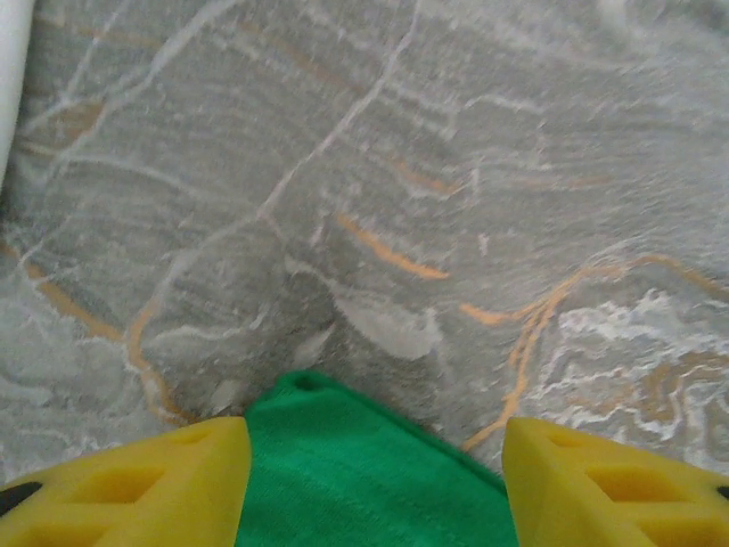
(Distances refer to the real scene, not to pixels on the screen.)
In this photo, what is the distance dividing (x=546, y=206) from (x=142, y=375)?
108mm

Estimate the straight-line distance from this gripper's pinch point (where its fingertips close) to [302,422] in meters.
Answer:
0.021

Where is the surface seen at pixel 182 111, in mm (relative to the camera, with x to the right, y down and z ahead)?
(-44, -38, 104)

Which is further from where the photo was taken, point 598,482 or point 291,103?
point 291,103

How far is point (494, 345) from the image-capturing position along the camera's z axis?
0.115 m

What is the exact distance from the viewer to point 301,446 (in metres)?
0.105

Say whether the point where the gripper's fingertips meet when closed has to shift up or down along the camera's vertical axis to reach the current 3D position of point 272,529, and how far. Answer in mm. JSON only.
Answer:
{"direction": "down", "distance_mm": 24}

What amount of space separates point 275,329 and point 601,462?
7.2 cm

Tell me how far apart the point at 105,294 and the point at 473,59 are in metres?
0.107

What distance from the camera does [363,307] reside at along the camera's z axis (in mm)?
110

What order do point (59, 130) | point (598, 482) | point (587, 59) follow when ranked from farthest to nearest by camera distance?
1. point (587, 59)
2. point (59, 130)
3. point (598, 482)

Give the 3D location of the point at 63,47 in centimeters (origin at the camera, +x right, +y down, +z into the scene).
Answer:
(-7.0, -5.2, 10.1)

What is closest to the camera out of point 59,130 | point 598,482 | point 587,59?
point 598,482

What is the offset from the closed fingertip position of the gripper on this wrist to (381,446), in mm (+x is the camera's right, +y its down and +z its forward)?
(1, 6, 15)

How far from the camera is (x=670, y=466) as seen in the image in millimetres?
68

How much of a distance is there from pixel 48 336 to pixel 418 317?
85mm

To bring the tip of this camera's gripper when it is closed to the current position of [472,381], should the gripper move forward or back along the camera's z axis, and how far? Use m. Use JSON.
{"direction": "forward", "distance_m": 0.021}

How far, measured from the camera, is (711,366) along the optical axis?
0.125 metres

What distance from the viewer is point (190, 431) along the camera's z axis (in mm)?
82

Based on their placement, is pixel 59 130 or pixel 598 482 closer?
pixel 598 482

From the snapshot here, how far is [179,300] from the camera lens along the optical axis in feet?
0.339

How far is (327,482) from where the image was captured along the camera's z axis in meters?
0.105

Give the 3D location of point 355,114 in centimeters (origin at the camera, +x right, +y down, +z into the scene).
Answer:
(-0.4, -4.0, 11.1)

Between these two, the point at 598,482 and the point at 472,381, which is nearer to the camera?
the point at 598,482

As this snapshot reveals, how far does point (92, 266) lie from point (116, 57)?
1.91 inches

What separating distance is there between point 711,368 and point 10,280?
0.180 meters

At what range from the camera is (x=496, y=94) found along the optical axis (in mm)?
117
